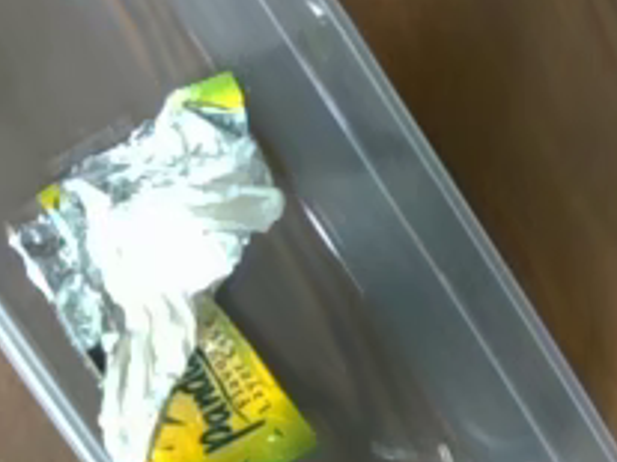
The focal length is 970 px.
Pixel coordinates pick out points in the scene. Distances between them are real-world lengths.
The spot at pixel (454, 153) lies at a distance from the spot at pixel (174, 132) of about 13.6 cm.
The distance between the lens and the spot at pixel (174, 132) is 32.2 cm.
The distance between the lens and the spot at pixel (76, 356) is 34.7 cm.
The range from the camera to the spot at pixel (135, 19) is 36.9 cm.
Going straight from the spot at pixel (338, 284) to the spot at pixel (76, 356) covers 10.4 cm.
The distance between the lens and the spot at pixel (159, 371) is 30.7 cm.
